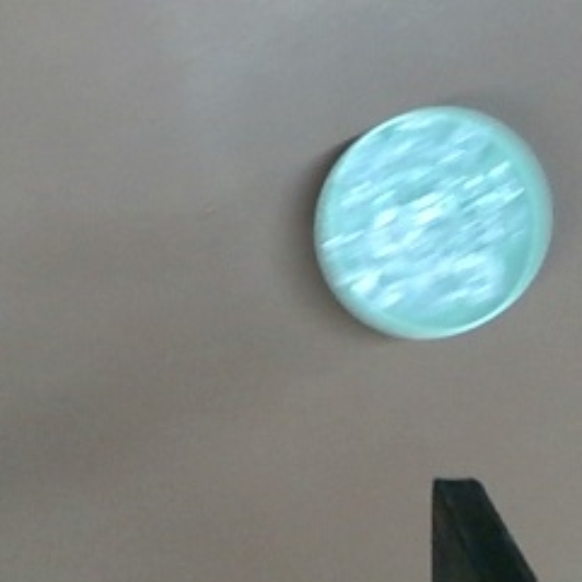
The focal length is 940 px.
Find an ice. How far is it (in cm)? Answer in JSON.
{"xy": [435, 213], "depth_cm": 56.7}
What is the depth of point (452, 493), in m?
0.145
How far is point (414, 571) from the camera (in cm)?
61.8
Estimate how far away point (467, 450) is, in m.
0.616
